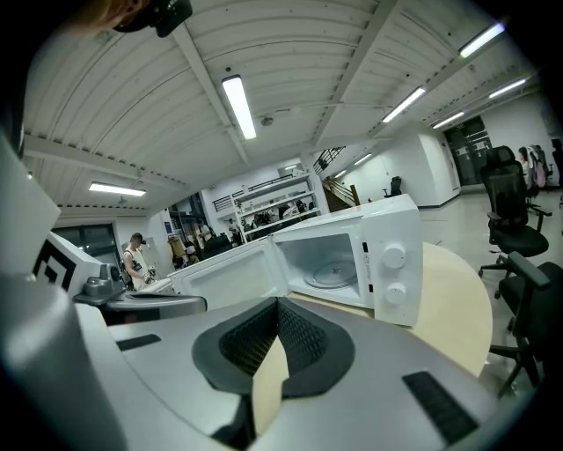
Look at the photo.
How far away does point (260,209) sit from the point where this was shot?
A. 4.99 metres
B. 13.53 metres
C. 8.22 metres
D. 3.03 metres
D
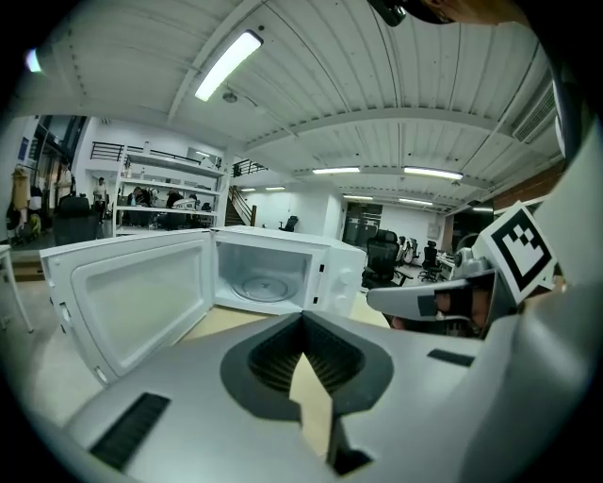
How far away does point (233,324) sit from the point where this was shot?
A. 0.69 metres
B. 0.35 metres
B
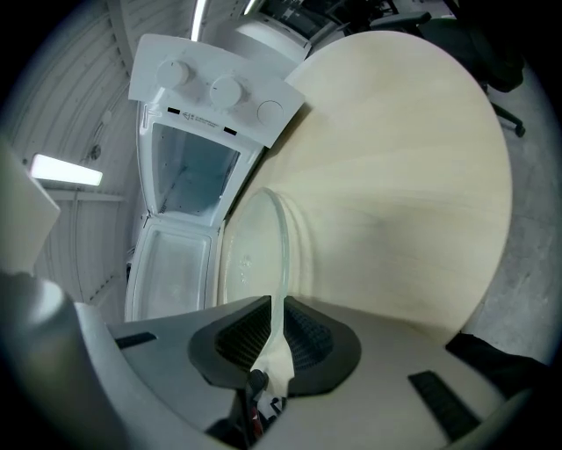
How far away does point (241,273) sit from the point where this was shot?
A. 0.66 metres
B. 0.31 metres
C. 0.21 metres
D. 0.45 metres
C
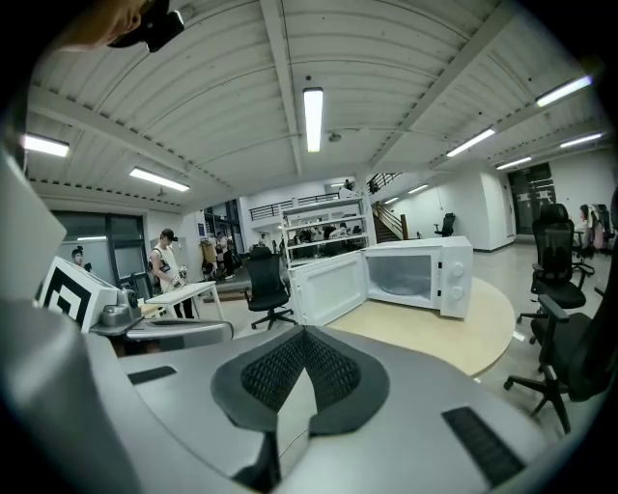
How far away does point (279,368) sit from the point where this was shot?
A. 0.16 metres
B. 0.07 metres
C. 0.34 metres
B
